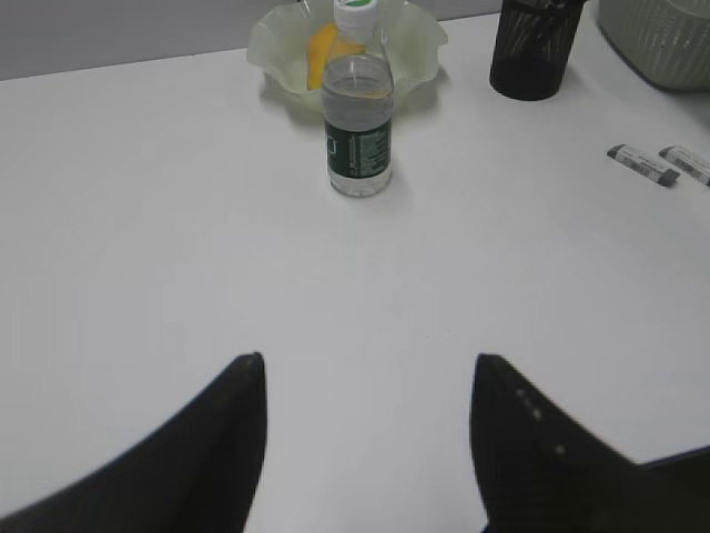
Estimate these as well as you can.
In the plane at right angles to the fingers, the tool must move to align with the bottle by 2 millimetres left and 37 millimetres up.
Depth-wise, along the approach, the bottle lies in front of the fingers by 337 millimetres.
